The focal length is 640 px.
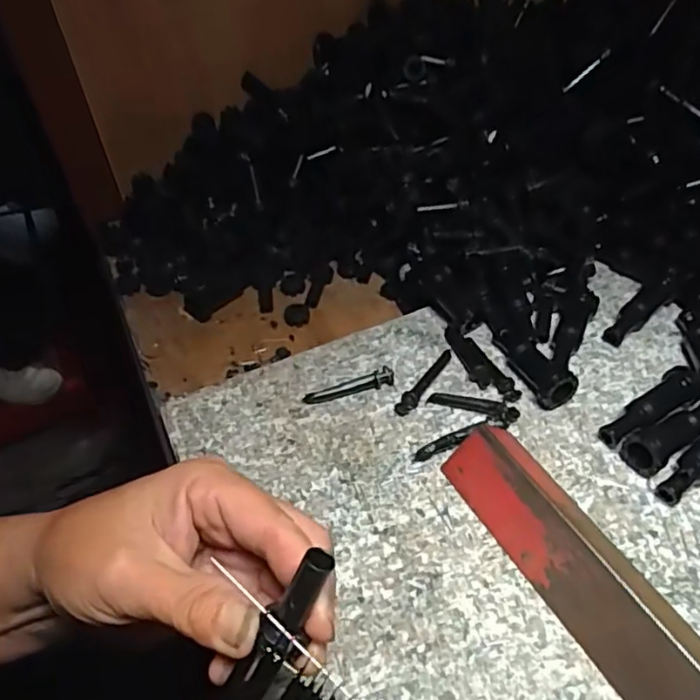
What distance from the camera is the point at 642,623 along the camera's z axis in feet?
0.89

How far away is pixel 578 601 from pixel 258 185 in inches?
16.26

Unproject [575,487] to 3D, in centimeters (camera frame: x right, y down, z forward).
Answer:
(12.6, 7.7, 35.0)

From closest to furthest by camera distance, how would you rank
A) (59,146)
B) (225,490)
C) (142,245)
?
(225,490) → (142,245) → (59,146)

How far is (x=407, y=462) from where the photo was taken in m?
0.37

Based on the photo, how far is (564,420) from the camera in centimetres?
38.4

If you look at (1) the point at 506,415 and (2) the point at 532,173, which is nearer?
(1) the point at 506,415

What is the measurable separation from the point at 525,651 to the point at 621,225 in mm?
334

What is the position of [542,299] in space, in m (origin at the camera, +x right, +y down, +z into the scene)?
(0.136, -0.034, 0.450)

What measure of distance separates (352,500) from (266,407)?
0.296ft

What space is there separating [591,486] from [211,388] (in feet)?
0.79

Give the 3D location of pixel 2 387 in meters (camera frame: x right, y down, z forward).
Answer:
(-0.721, 0.083, 1.318)

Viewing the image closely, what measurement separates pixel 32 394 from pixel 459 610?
1.27 metres

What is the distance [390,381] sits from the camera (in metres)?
0.41

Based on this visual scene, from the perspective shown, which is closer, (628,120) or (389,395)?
(389,395)

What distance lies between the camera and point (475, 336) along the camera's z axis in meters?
0.44

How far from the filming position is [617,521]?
33.3 cm

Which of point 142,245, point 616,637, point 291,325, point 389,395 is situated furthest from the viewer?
point 142,245

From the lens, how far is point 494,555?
323mm

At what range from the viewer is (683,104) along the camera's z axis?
1.697 feet

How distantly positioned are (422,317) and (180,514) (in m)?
0.27

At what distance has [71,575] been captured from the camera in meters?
0.21

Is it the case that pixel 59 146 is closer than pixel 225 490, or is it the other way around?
pixel 225 490
